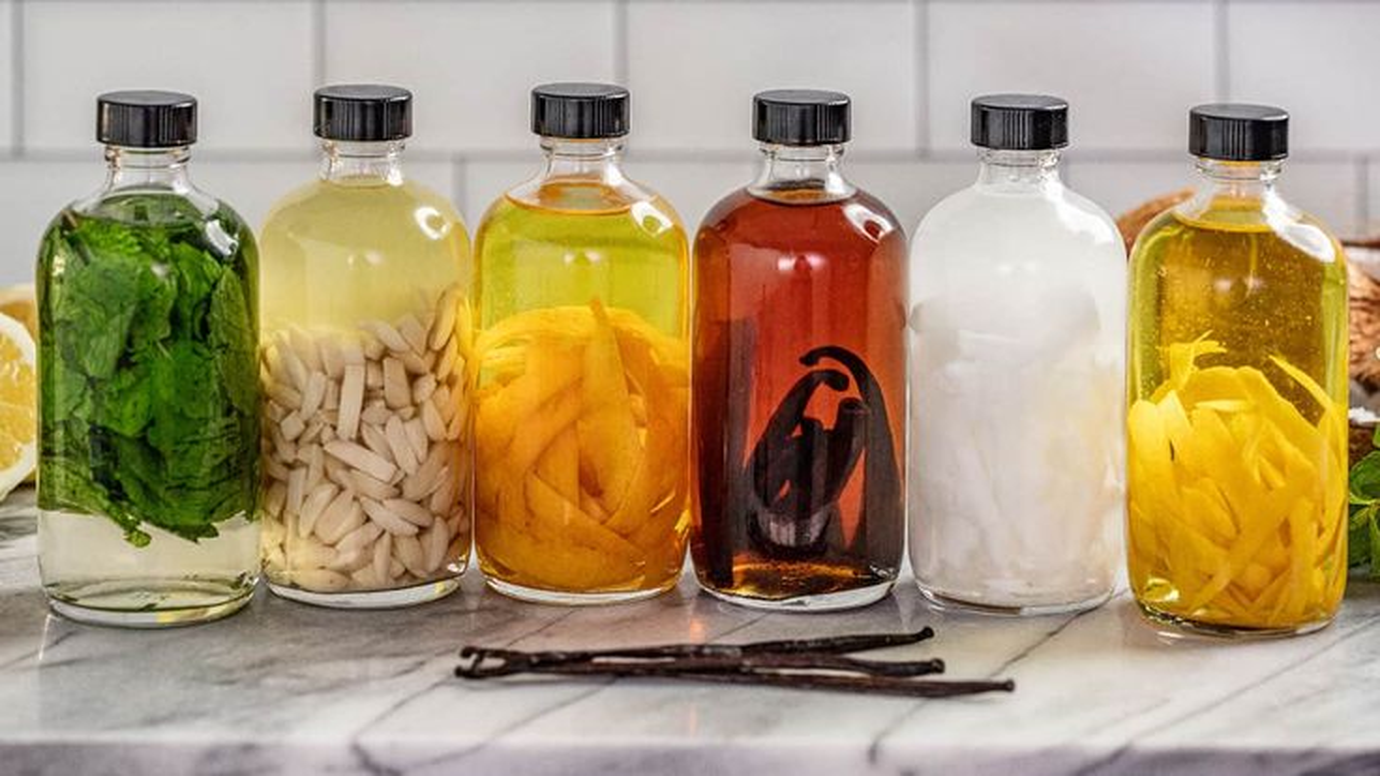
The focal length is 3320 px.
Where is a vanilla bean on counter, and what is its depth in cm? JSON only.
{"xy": [745, 666], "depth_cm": 86.8}
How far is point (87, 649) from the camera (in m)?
0.889
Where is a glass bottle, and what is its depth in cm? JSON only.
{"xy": [147, 385], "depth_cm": 88.2}
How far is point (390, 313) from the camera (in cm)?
90.4
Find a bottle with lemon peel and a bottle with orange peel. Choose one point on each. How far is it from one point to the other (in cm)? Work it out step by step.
Bottle with lemon peel: pixel (1236, 398), depth ≈ 88.4 cm
Bottle with orange peel: pixel (580, 370), depth ≈ 90.5 cm
Gap in the image plane ≈ 17.6 cm
Depth gap = 90.5 - 88.4 = 2.1 cm
Distance = √(gap in the image plane² + depth gap²) = √(17.6² + 2.1²) = 17.7 cm
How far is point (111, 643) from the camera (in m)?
0.894
